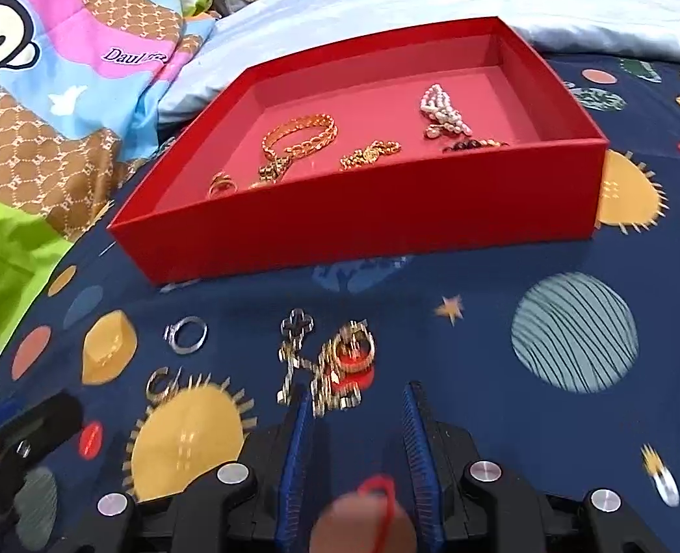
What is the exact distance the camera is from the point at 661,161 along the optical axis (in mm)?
173

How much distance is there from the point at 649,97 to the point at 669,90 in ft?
0.127

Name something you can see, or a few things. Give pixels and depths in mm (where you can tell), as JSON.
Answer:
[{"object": "red tray", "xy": [353, 224], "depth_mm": 168}, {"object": "silver ring", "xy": [186, 333]}, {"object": "crescent earring", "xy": [160, 382], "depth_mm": 175}, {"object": "gold bracelet", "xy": [302, 134]}]

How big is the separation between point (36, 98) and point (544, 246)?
58.0 centimetres

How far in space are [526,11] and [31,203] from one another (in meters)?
0.547

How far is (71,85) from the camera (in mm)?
428

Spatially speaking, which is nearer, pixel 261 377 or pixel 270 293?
pixel 261 377

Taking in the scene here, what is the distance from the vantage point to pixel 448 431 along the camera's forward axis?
92 mm

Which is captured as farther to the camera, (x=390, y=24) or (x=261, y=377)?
(x=390, y=24)

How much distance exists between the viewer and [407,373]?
142mm

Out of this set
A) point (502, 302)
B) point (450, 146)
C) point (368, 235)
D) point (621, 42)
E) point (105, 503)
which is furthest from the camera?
point (621, 42)

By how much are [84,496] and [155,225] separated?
13.8 centimetres

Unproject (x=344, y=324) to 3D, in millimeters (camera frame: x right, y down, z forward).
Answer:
(2, 20, 165)

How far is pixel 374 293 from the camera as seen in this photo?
16.9 cm

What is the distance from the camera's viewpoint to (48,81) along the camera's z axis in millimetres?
404

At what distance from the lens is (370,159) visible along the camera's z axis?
0.244 m

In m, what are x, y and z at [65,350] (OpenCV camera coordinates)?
(-0.181, 0.046, 0.216)

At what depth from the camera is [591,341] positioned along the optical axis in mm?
125
